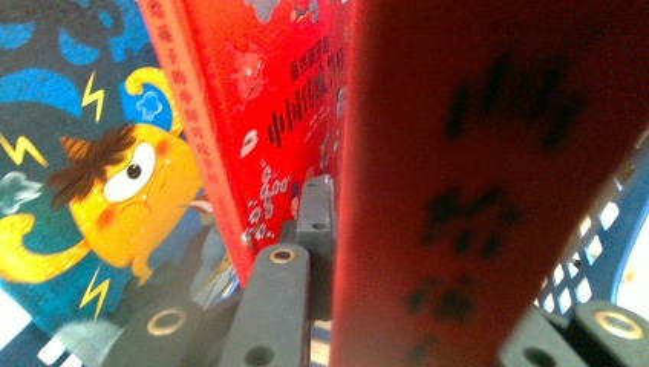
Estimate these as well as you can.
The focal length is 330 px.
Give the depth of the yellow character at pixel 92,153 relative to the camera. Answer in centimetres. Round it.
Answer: 16
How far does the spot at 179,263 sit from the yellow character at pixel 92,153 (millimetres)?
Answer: 90
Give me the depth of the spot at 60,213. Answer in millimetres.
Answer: 154
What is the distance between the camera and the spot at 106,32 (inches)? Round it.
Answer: 6
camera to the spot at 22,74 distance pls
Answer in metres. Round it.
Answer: 0.14
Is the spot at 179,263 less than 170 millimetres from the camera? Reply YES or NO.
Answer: NO.
